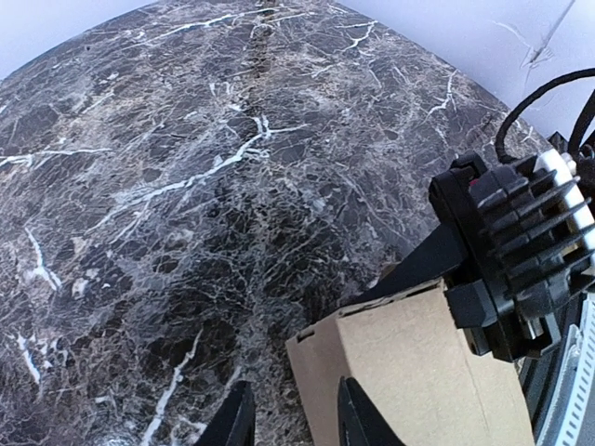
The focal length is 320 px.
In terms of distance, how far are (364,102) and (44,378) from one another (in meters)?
0.410

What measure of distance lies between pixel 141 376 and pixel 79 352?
0.049 metres

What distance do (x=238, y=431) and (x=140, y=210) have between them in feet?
0.680

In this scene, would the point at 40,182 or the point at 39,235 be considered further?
the point at 40,182

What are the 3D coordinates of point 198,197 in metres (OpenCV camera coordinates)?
(-0.074, -0.022, 0.251)

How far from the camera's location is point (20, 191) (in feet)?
0.729

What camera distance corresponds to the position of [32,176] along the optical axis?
9.13 inches

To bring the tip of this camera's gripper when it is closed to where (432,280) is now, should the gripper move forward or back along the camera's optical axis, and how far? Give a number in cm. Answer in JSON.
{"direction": "forward", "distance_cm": 3.3}

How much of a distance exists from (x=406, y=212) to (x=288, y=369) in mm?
173

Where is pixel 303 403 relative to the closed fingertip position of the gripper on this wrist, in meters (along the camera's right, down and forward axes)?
(0.006, 0.059, 0.087)

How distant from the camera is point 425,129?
34.7 cm

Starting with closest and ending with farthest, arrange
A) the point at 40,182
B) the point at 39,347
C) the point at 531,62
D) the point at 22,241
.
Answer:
1. the point at 39,347
2. the point at 22,241
3. the point at 40,182
4. the point at 531,62

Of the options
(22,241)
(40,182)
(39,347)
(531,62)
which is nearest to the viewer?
(39,347)

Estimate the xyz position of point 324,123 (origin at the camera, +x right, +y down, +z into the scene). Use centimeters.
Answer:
(3.7, -10.5, 31.9)

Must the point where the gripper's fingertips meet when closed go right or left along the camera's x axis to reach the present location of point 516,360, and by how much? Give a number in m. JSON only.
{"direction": "right", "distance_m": 0.105}

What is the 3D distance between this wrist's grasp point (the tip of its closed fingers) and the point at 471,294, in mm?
81

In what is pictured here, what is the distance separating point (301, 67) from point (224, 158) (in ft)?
0.592

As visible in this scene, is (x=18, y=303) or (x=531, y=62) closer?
(x=18, y=303)

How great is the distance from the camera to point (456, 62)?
0.500 meters

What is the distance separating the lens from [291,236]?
248mm

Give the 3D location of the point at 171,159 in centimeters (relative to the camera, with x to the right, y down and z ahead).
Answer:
(-10.4, -5.8, 26.6)

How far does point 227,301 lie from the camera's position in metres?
0.214

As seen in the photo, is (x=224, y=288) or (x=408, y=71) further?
(x=408, y=71)

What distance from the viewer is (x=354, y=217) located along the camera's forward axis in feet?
0.872

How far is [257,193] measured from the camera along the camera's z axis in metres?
0.262

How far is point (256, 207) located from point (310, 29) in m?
0.341

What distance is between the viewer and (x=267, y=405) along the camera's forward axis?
0.602ft
